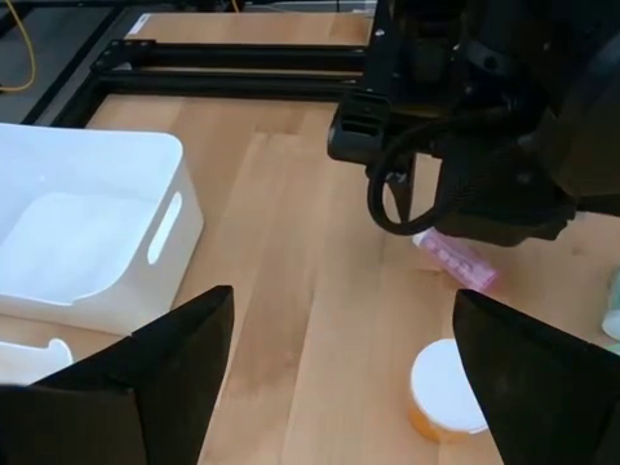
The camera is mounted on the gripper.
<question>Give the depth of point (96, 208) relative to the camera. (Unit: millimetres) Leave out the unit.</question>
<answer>382</answer>
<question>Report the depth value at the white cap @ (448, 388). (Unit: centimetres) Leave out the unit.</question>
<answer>21</answer>
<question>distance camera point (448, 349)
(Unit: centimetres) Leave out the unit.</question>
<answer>22</answer>
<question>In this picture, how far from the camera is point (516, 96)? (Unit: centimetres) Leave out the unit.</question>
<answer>19</answer>
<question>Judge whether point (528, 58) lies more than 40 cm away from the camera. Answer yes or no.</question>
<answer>no</answer>
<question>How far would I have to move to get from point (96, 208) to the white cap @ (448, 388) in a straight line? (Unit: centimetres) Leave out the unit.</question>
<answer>33</answer>
